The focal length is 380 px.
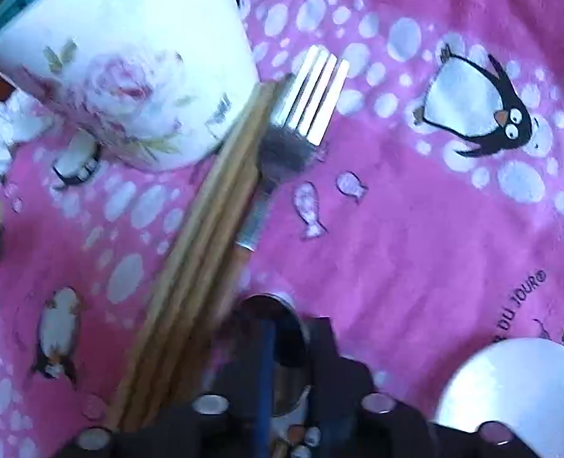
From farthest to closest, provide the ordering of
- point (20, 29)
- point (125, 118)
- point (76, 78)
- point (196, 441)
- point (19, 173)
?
point (19, 173) → point (125, 118) → point (76, 78) → point (20, 29) → point (196, 441)

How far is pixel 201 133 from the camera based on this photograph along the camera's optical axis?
0.169 meters

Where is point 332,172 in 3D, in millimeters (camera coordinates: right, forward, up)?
(20, 151, 22)

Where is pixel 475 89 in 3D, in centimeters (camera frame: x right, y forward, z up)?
(8.4, 14.2, 6.0)

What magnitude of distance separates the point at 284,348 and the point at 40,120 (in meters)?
0.252

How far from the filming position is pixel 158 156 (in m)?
0.173

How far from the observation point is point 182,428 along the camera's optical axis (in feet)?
0.229

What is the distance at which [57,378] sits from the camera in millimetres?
150

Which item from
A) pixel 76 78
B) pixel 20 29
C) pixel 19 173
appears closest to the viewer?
pixel 20 29

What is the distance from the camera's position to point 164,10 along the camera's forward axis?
114 mm

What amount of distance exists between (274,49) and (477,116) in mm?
118

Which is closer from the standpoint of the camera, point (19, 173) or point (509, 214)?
point (509, 214)

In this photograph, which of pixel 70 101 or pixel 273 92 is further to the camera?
pixel 273 92

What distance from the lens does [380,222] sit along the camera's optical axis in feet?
0.444

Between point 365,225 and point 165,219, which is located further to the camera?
point 165,219

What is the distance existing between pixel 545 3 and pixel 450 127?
79 mm

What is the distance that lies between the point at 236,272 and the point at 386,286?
2.21 inches

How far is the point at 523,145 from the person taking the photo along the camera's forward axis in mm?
126

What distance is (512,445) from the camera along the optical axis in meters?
0.060

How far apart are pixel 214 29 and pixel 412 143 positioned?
9.3 centimetres

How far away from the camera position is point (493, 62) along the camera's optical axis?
5.50 inches

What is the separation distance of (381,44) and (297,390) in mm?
160

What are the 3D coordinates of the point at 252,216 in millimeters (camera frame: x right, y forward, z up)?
(-12, 153, 5)
